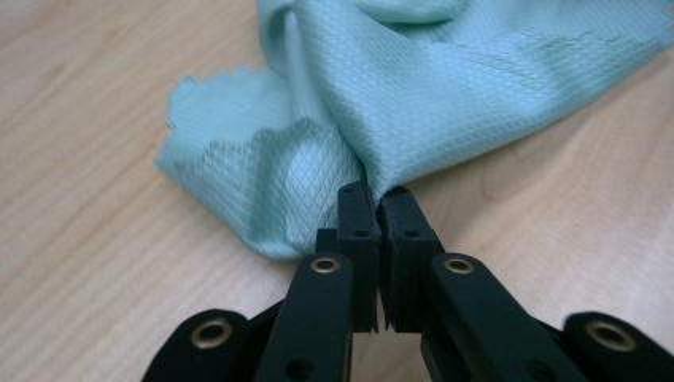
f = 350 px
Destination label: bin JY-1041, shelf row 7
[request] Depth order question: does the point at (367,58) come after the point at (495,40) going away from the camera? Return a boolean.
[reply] false
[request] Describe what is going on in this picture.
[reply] A black two-fingered gripper reaches in from the bottom of the view, with its fingertips closed at the edge of a light teal cloth. The cloth has a fine diamond texture and zigzag-cut edges, and it lies bunched and folded on a pale wood-grain surface.
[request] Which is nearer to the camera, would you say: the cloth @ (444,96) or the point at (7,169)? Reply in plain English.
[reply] It's the cloth @ (444,96).
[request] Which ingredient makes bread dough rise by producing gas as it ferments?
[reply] Yeast
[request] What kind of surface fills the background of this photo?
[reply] It is a light-coloured surface with a wood grain.
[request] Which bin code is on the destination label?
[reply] JY-1041
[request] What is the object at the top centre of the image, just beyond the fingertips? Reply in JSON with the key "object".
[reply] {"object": "cloth"}
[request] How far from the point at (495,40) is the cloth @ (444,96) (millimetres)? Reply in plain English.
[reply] I'd say 57 millimetres.
